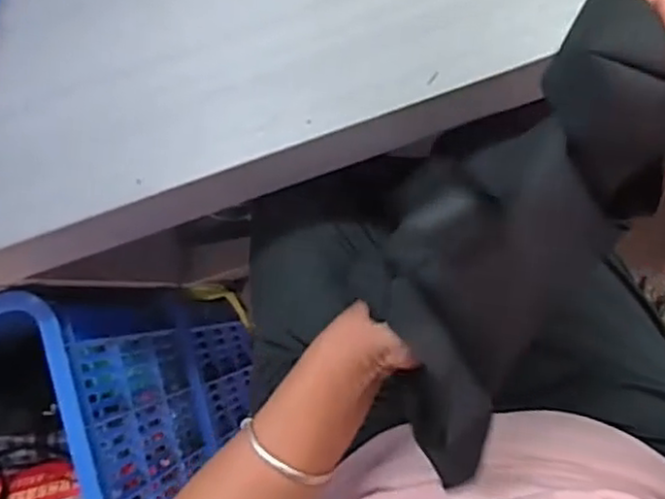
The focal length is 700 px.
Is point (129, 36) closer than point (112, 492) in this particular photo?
Yes

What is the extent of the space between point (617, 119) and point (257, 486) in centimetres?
28.3

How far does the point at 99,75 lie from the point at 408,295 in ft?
1.005

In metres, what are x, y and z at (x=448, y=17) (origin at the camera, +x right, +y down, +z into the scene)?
(0.080, -0.161, 0.478)

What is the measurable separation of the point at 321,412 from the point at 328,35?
26.3cm

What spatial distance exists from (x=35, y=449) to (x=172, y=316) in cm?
22.5

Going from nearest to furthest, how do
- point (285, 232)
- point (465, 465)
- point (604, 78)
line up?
point (604, 78) → point (465, 465) → point (285, 232)

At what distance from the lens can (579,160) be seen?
0.330 meters

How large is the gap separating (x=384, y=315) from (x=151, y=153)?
25.8 cm

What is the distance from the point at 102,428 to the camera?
0.714 meters

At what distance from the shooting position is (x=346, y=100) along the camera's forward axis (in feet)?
1.598

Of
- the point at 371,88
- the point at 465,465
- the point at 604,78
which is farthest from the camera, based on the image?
the point at 371,88

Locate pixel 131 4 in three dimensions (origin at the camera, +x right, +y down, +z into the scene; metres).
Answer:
(-0.146, -0.178, 0.513)

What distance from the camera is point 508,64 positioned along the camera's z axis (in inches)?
18.23

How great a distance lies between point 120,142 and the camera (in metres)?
0.514

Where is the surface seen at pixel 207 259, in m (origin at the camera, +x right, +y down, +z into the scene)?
(-0.170, 0.014, 0.964)

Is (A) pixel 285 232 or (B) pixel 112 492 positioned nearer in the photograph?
(A) pixel 285 232

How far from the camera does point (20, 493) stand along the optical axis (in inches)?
33.23

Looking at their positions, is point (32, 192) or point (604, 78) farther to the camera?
point (32, 192)

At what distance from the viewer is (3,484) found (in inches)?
33.74

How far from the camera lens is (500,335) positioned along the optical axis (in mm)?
367

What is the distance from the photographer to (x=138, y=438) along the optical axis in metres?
0.763

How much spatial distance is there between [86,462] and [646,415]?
0.477 metres
